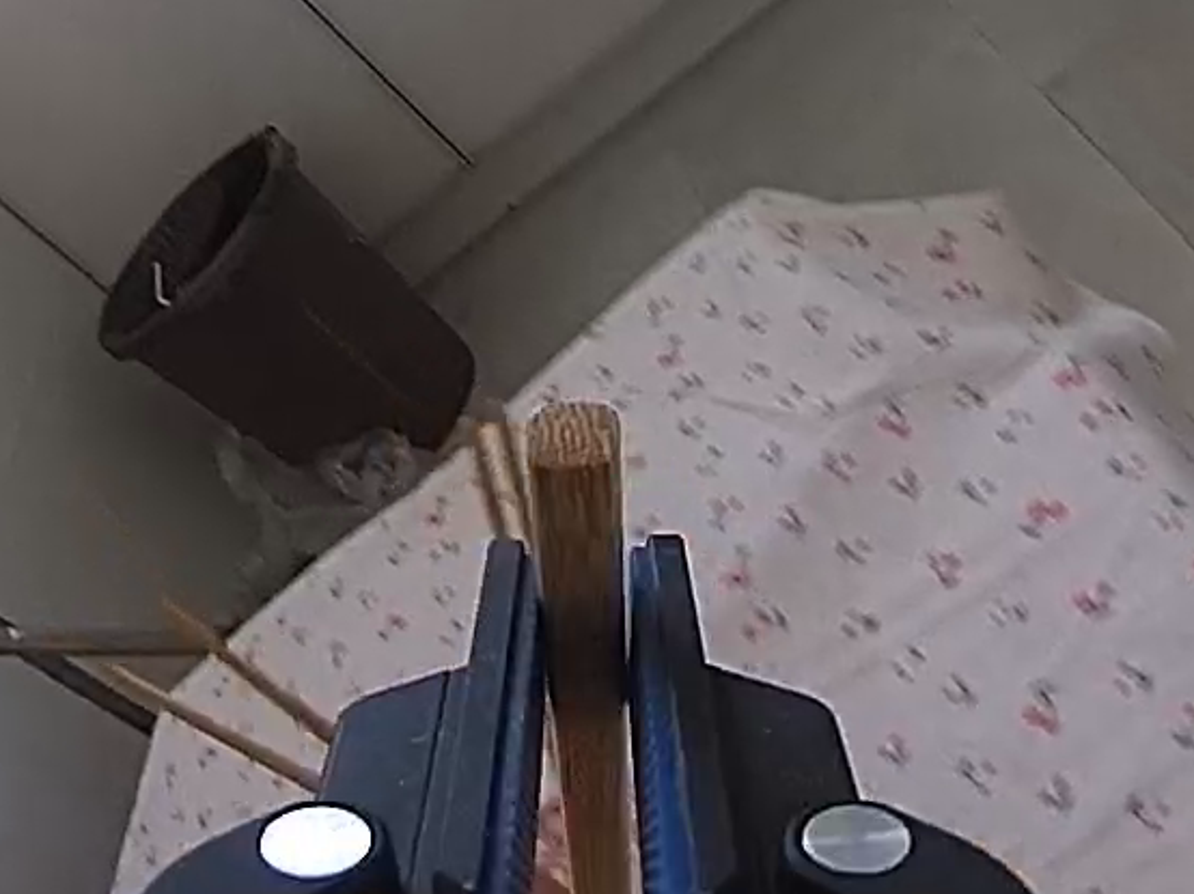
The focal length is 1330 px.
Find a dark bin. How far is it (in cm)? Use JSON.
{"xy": [257, 300], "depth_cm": 112.2}
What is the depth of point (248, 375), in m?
1.164
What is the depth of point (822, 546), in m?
0.505
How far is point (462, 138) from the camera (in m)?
1.394
